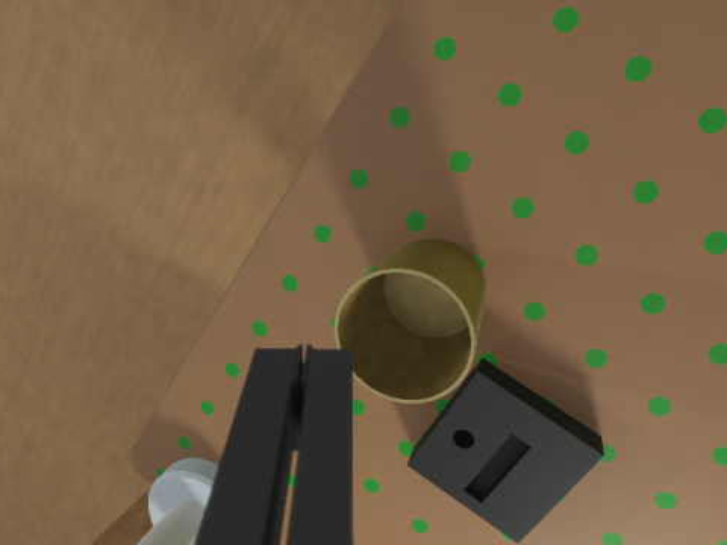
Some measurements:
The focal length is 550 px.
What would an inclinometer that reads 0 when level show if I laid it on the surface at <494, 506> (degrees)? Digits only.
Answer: 1
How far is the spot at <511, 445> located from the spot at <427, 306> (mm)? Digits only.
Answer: 100
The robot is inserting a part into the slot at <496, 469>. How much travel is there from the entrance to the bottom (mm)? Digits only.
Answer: 9
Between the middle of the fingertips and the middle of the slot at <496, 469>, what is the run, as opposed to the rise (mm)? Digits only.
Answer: 156
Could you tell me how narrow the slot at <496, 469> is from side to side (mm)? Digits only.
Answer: 14
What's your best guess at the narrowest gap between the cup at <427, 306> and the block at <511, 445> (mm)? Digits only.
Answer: 20
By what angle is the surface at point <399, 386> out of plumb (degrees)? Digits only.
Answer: 2
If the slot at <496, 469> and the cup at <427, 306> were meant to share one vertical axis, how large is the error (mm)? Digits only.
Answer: 115
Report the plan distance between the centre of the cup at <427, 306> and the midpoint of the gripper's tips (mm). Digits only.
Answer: 47
